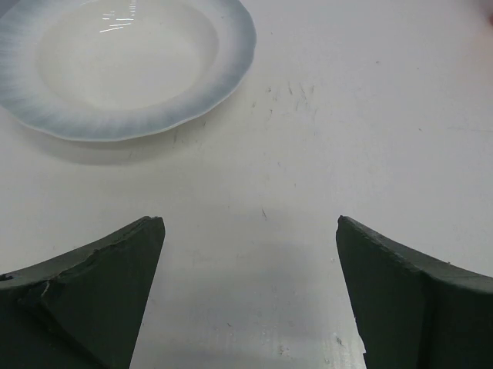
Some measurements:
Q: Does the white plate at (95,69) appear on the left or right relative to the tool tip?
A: left
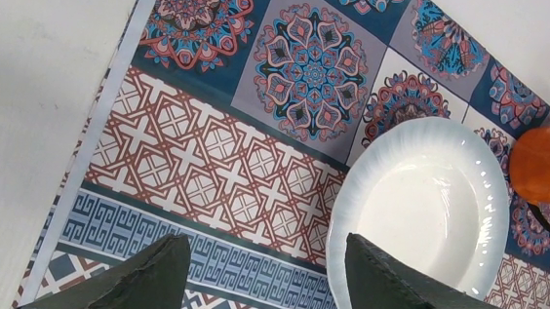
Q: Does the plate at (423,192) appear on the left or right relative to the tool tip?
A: right
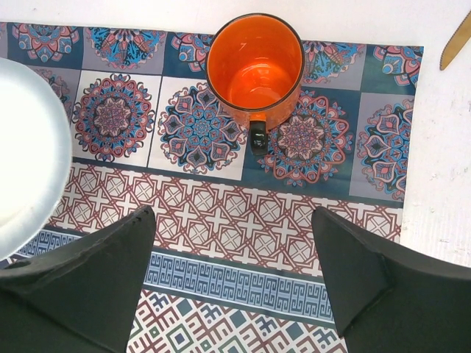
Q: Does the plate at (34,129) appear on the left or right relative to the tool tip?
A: left
